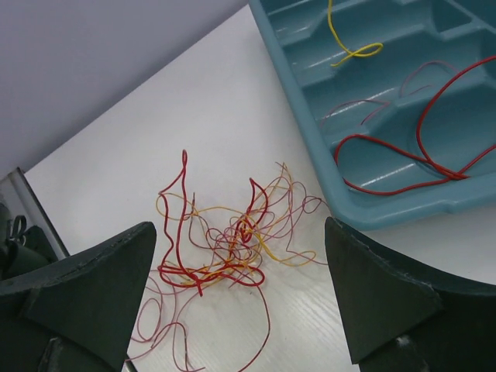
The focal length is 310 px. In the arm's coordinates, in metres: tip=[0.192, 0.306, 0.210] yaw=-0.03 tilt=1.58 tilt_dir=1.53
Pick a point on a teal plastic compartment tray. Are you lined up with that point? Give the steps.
Teal plastic compartment tray: at (432, 39)
Where the gripper would land if lowered vertically: (300, 333)
Gap right in the picture ≈ 0.225 m
Gap up in the picture ≈ 0.322 m
Picture right, in the arm's axes = (cos(yaw), sin(yaw)) = (cos(-0.03), sin(-0.03)) = (1.000, -0.030)
Picture up, in the arm's axes = (-sin(yaw), cos(yaw)) = (0.030, 1.000)
Move = gap right × picture right + gap up × picture up = 0.225 × (1.000, -0.030) + 0.322 × (0.030, 1.000) = (0.235, 0.315) m
New position = tip + move = (0.192, 0.306) + (0.235, 0.315) = (0.427, 0.621) m
Distance to move = √(0.235² + 0.315²) = 0.393 m
Lined up (within 0.02 m)? 0.393 ≥ 0.02, so no
